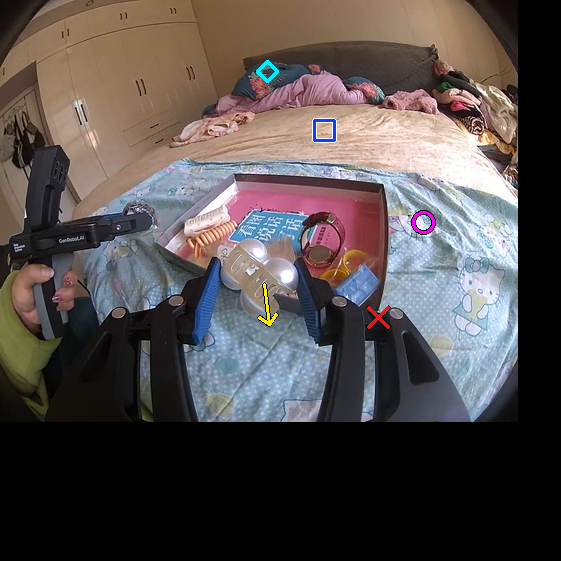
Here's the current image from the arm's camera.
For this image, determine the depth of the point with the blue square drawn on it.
70.2 cm.
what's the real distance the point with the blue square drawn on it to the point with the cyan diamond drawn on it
93.2 cm.
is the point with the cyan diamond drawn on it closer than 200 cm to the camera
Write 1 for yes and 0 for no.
1
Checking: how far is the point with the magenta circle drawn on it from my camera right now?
23.1 cm.
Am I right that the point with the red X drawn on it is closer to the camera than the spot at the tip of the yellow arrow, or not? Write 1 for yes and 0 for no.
1
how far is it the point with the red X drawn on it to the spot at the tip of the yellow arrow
14.9 cm.
